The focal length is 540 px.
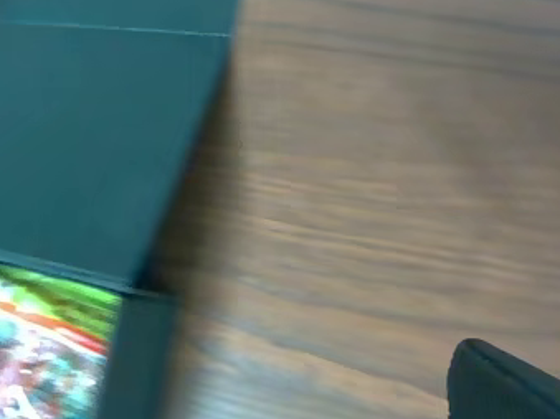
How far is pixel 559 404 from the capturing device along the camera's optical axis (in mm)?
77

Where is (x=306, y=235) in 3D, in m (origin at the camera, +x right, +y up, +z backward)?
(0.013, -0.014, -0.312)

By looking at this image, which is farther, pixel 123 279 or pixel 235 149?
pixel 235 149

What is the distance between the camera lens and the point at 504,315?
29.5 cm

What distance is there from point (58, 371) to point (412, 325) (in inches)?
7.57

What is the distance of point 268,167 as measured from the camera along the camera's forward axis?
1.054 feet

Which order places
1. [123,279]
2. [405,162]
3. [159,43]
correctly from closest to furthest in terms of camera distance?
1. [123,279]
2. [405,162]
3. [159,43]

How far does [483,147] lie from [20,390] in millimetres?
288

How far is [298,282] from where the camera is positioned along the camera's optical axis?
0.307m

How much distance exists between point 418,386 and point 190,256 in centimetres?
13.8

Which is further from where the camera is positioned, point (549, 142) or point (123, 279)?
point (549, 142)

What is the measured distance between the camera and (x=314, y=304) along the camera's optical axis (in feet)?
0.998

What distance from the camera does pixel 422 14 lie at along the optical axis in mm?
329

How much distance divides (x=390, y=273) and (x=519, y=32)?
0.502 ft

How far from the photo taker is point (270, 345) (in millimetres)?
303

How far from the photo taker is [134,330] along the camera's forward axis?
0.259 metres

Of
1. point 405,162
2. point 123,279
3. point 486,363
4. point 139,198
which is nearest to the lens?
point 486,363

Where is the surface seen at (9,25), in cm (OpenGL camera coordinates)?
(-19.4, 13.3, -35.4)

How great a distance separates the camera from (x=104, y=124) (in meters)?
0.292

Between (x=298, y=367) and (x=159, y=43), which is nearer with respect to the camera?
(x=298, y=367)

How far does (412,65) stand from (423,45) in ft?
0.045

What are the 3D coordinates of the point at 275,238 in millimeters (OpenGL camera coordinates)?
(-4, -16, -313)

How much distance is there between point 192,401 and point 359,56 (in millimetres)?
222
